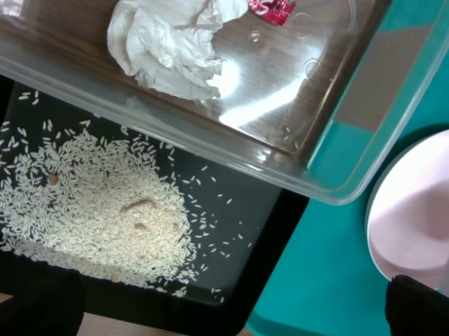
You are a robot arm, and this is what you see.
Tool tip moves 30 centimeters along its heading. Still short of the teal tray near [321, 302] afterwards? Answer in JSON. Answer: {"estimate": false}
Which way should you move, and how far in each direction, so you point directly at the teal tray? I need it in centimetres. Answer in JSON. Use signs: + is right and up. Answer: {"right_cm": 9.7, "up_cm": -22.0}
